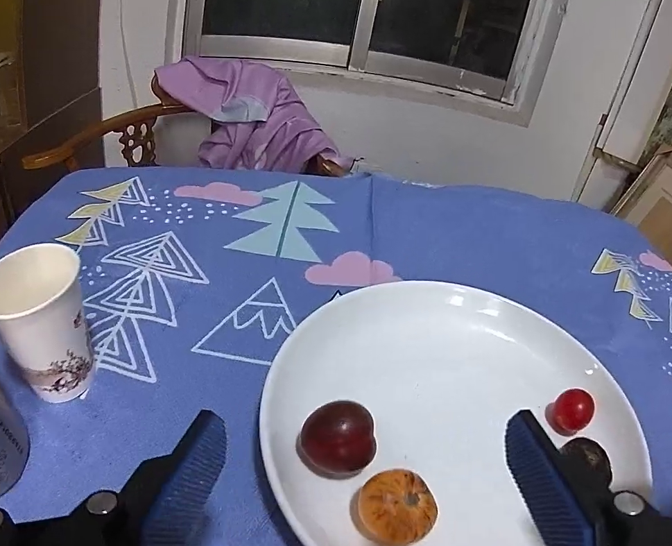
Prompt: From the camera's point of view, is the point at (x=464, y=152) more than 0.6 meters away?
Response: yes

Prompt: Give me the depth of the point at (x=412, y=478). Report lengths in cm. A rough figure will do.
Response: 19 centimeters

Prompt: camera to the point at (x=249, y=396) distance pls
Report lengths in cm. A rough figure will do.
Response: 26 centimeters

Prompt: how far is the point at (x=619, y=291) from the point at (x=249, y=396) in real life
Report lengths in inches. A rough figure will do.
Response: 17 inches

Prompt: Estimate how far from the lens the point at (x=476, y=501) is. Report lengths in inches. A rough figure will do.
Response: 8 inches

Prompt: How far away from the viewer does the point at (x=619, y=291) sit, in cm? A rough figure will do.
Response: 42 centimeters

